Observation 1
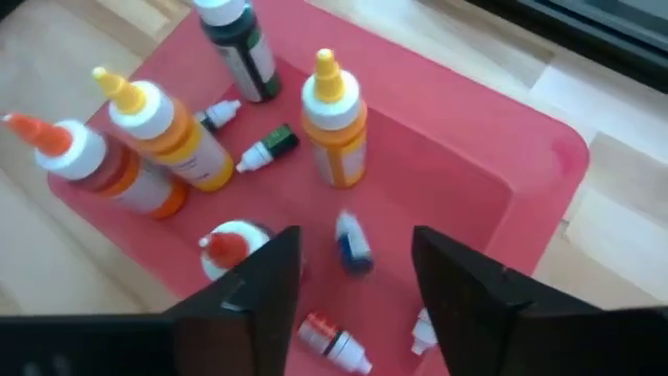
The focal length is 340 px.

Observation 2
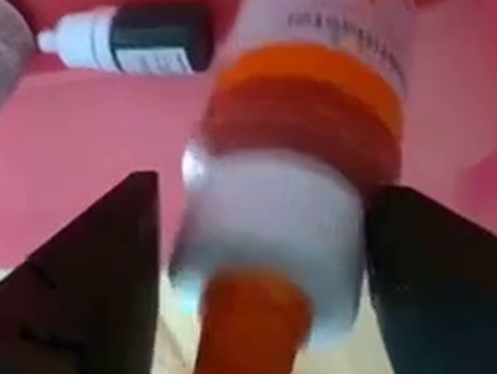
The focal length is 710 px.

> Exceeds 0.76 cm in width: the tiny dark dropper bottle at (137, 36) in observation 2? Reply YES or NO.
YES
